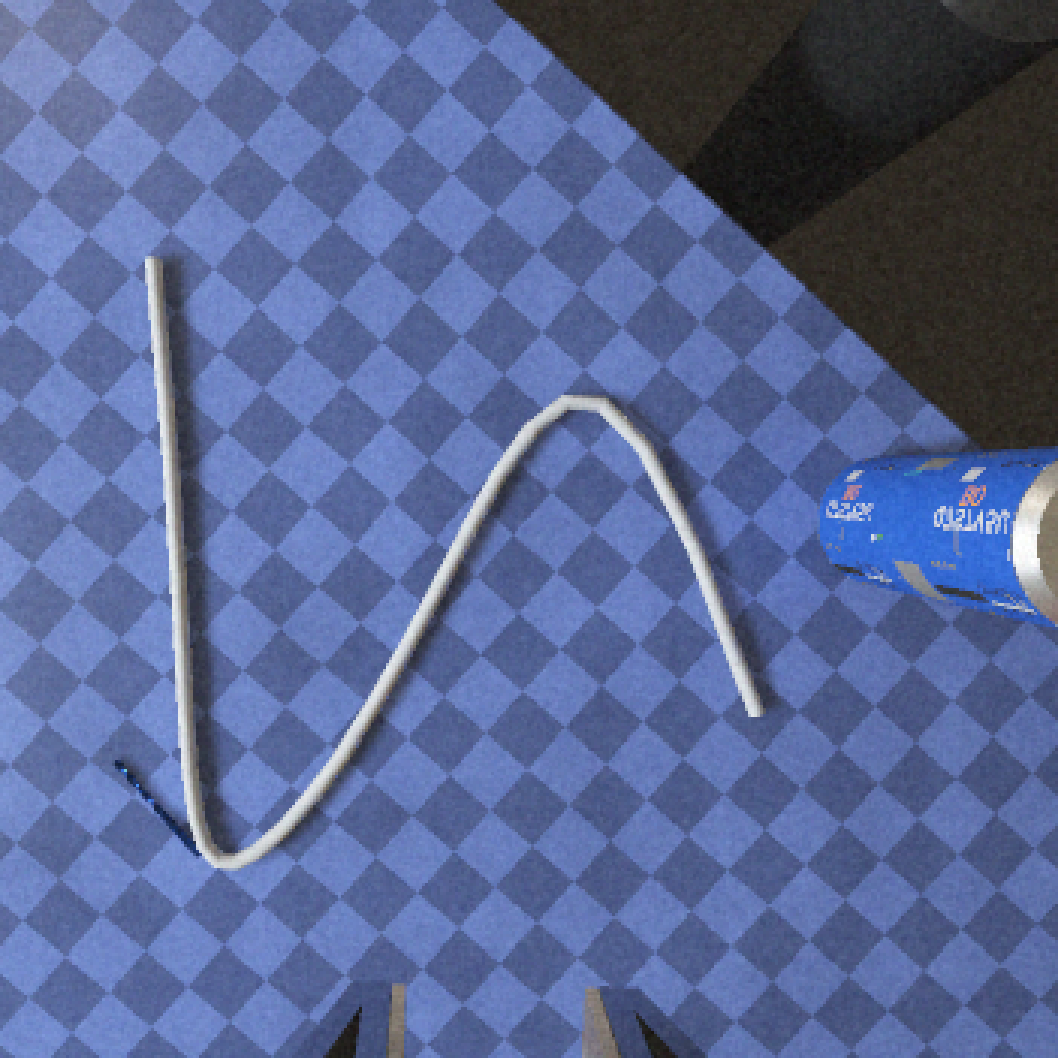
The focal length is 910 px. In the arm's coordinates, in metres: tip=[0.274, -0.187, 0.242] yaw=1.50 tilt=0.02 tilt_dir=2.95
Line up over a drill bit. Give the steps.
Drill bit: at (161, 812)
Spot straight below the gripper: (448, 637)
Gap right in the image ≈ -0.116 m
Gap up in the image ≈ -0.075 m
Image right, in the arm's axes = (cos(yaw), sin(yaw)) = (cos(1.50), sin(1.50)) = (0.071, 0.997)
Image up, in the arm's axes = (-sin(yaw), cos(yaw)) = (-0.997, 0.071)
Move = gap right × image right + gap up × image up = -0.116 × (0.071, 0.997) + (-0.075) × (-0.997, 0.071) = (0.067, -0.121) m
New position = tip + move = (0.274, -0.187) + (0.067, -0.121) = (0.341, -0.308) m
Length of the move = √(0.067² + (-0.121)²) = 0.138 m
Lined up already (within 0.02 m)? 0.138 ≥ 0.02, so no
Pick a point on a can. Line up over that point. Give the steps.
Can: at (1020, 532)
Spot straight below the gripper: (448, 637)
Gap right in the image ≈ 0.151 m
Gap up in the image ≈ 0.056 m
Image right, in the arm's axes = (cos(yaw), sin(yaw)) = (cos(1.50), sin(1.50)) = (0.071, 0.997)
Image up, in the arm's axes = (-sin(yaw), cos(yaw)) = (-0.997, 0.071)
Move = gap right × image right + gap up × image up = 0.151 × (0.071, 0.997) + 0.056 × (-0.997, 0.071) = (-0.045, 0.155) m
New position = tip + move = (0.274, -0.187) + (-0.045, 0.155) = (0.229, -0.032) m
Length of the move = √((-0.045)² + 0.155²) = 0.161 m
Lined up already (within 0.02 m)? 0.161 ≥ 0.02, so no
